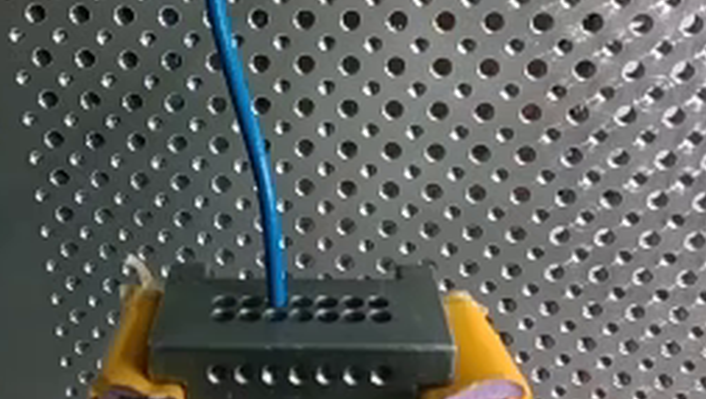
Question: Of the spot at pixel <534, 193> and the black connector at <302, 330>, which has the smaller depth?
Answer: The black connector at <302, 330>

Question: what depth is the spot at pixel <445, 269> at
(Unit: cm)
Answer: 41cm

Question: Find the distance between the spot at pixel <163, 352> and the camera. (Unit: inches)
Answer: 5in

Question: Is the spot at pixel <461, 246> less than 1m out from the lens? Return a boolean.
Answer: True

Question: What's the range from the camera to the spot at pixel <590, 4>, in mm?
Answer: 356mm

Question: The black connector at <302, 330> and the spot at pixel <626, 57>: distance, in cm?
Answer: 29cm

